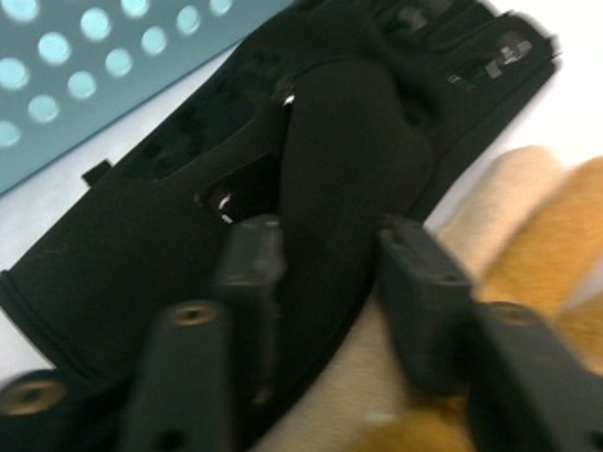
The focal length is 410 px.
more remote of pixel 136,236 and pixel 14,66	pixel 14,66
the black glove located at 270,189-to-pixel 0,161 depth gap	0.033 meters
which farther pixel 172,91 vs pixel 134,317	pixel 172,91
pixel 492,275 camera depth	0.100 meters
